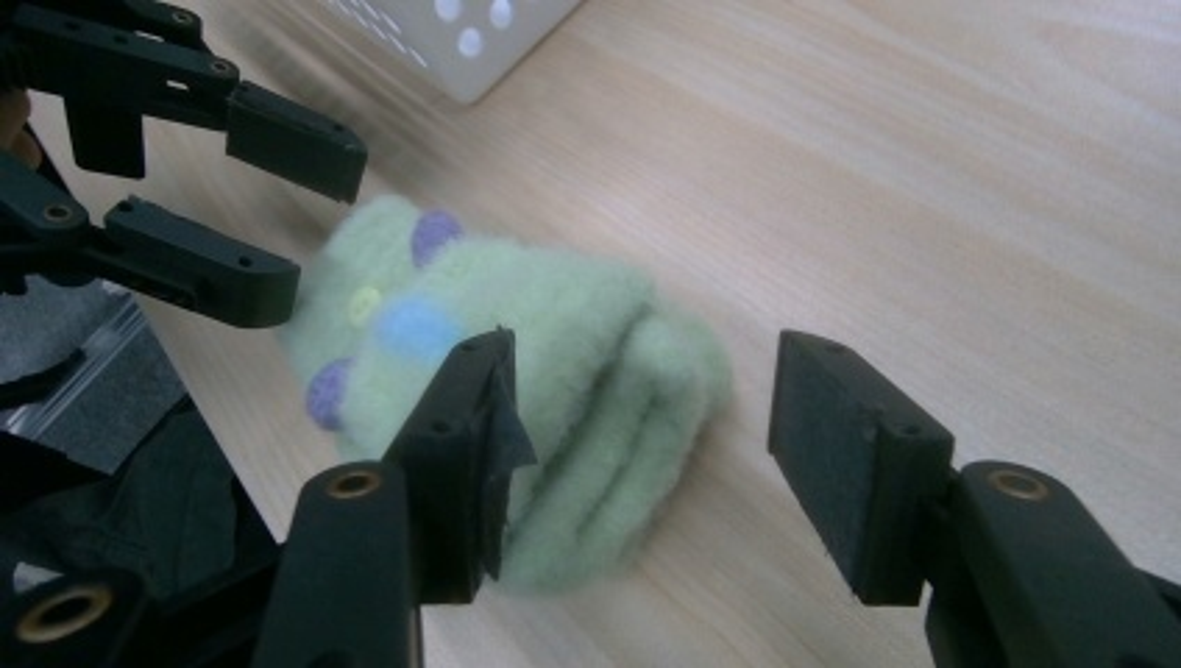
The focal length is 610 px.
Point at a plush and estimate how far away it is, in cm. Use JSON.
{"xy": [416, 285], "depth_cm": 14.5}
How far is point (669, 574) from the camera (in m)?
0.142
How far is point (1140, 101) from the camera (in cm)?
15.0
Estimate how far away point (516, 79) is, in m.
0.224
